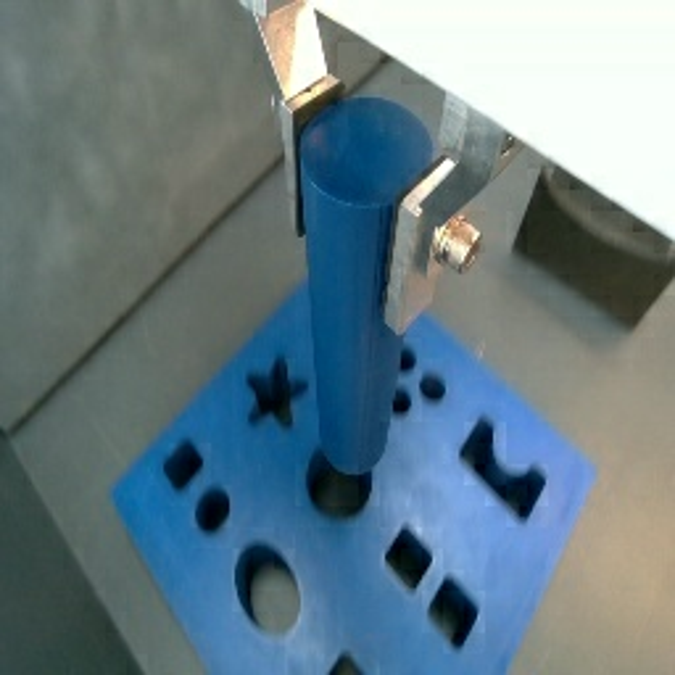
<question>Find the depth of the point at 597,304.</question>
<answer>0.381 m</answer>
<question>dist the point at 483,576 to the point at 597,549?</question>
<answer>0.113 m</answer>
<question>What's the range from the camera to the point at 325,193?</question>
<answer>0.121 m</answer>
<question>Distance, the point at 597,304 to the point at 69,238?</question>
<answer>0.478 m</answer>
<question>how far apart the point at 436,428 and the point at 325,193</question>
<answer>0.194 m</answer>
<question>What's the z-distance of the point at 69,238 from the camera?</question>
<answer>0.357 m</answer>
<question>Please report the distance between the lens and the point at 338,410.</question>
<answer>0.195 m</answer>
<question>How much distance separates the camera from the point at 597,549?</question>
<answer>0.294 m</answer>
